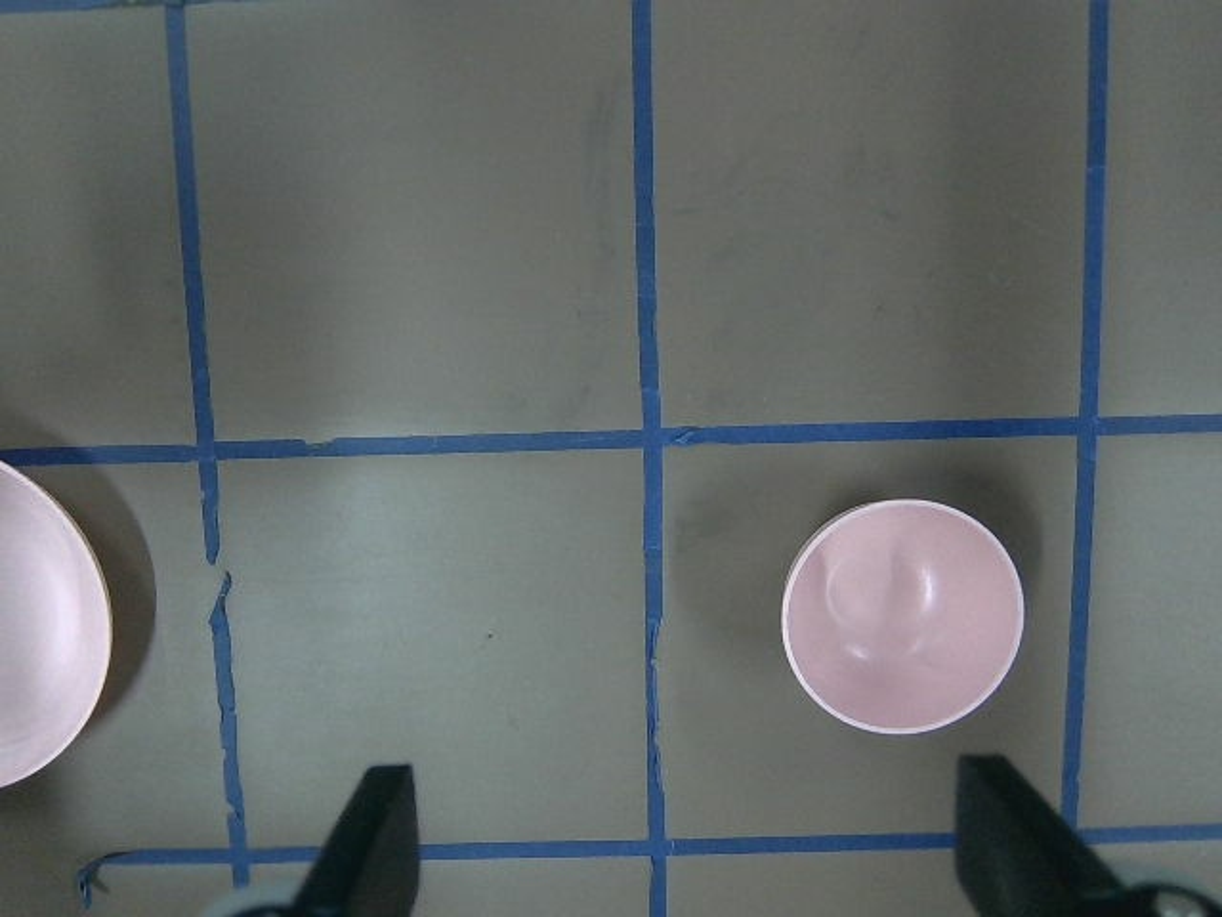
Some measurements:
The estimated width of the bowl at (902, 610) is 4.6 inches.
